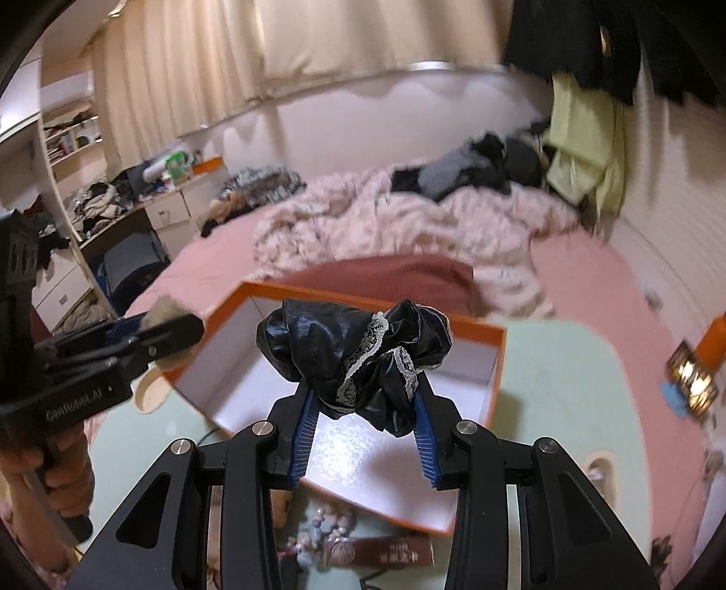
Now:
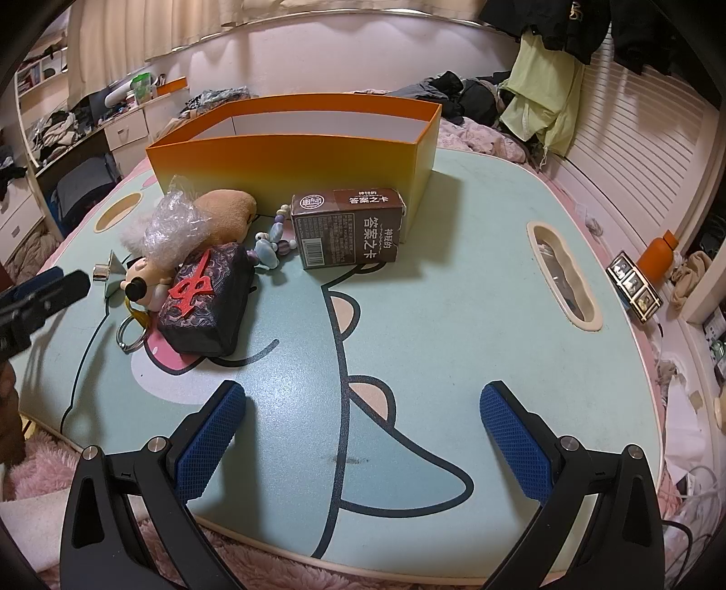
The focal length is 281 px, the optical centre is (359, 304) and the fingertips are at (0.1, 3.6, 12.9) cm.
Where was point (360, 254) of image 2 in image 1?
[395, 561]
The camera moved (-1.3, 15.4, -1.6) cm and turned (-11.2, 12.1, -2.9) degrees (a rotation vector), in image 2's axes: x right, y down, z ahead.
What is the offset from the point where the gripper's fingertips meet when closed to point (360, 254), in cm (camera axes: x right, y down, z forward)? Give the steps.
Same point in image 1: (395, 561)
Lens distortion: too large to triangulate
Depth by eye ≈ 15.3 cm
Right of the camera = (x - centre x) * depth / focal length = (360 - 359) * 15.3 / 281 = 0.1 cm
Down from the camera = (y - centre y) * depth / focal length = (254 - 304) * 15.3 / 281 = -2.7 cm
From the fingertips = (right, down, depth) - fingertips = (0.1, -2.7, 15.3) - (0.1, 3.6, 12.9) = (0.0, -6.3, 2.4) cm
If I closed now, would that point be between the fingertips? no
